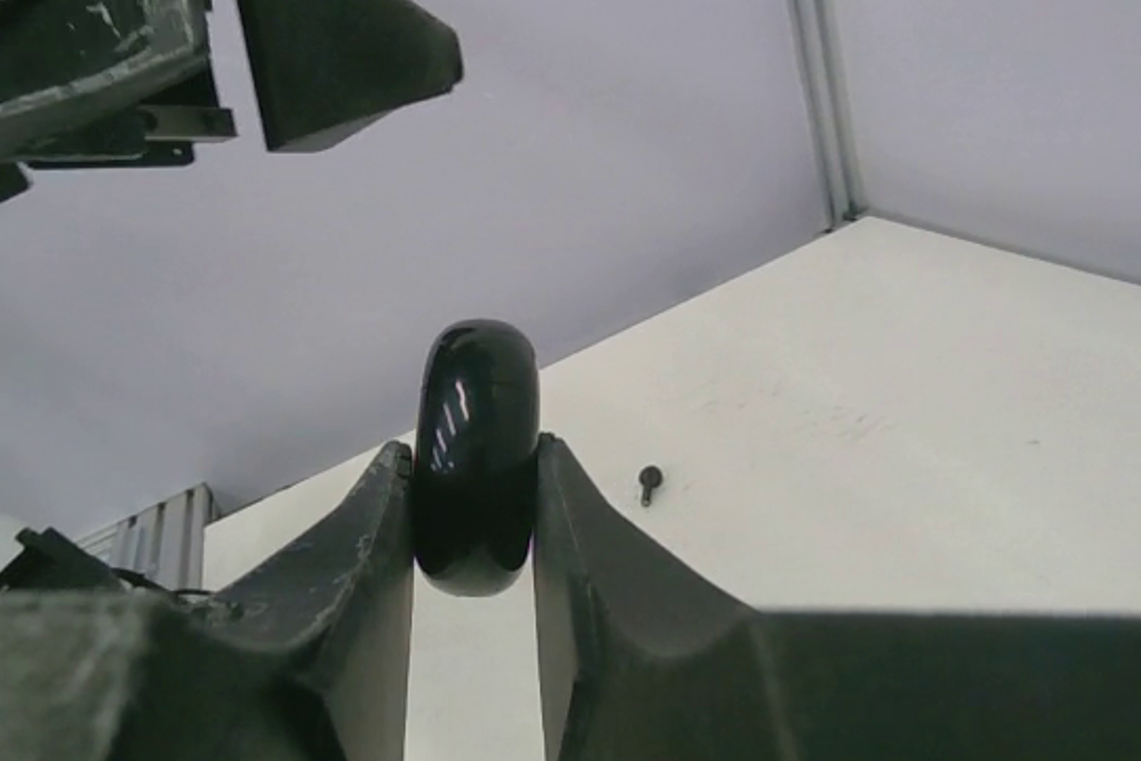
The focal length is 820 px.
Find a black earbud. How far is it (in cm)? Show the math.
Position in the image: (473, 480)
Endpoints: (468, 596), (483, 321)
Span in the image = √((483 − 468)² + (596 − 321)²) = 275 px
Physical span ≈ 4.7 cm
Distance from the camera = focal length × physical span / span in the image = 820 × 4.7 / 275 = 14.0 cm
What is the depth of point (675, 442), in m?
0.59
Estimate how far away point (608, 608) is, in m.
0.07
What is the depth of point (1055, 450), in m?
0.46
